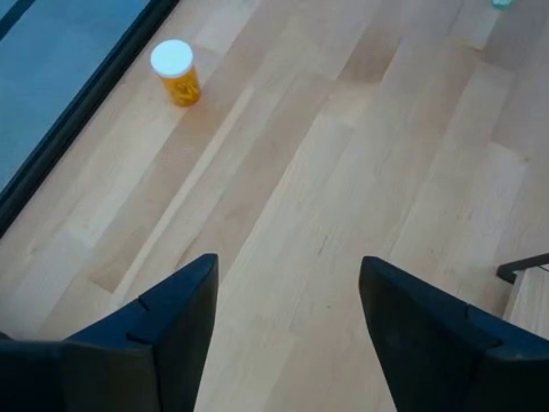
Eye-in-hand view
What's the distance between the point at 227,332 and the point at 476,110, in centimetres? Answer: 38 centimetres
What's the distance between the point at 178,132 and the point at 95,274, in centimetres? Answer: 19 centimetres
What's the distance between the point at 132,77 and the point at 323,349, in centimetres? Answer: 39 centimetres
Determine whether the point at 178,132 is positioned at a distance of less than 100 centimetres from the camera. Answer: yes
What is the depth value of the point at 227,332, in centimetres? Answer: 37 centimetres
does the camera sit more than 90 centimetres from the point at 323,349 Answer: no
